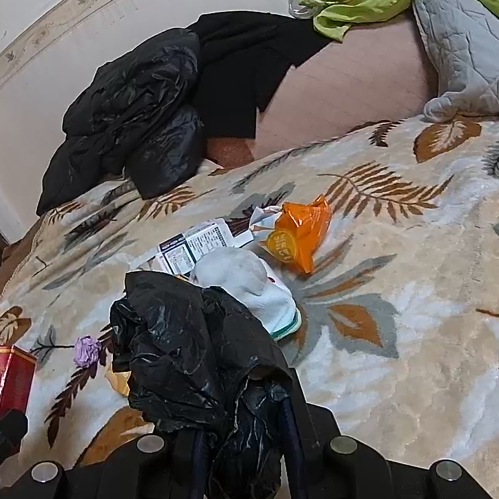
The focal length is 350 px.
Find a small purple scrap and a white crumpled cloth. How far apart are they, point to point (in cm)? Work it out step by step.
Small purple scrap: at (89, 349), depth ≈ 32.2 cm
White crumpled cloth: at (248, 286), depth ≈ 23.9 cm
Offset across the image ≈ 16.8 cm
Depth offset = 32.2 − 23.9 = 8.3 cm
Straight-line distance = √(offset across the image² + depth offset²) = √(16.8² + 8.3²) = 18.7 cm
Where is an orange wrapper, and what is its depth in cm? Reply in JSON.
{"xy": [299, 232], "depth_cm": 28.8}
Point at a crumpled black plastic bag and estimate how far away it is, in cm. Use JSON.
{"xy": [191, 355], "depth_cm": 10.3}
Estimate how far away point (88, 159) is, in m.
0.654
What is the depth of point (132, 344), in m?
0.109
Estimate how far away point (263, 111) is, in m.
0.591
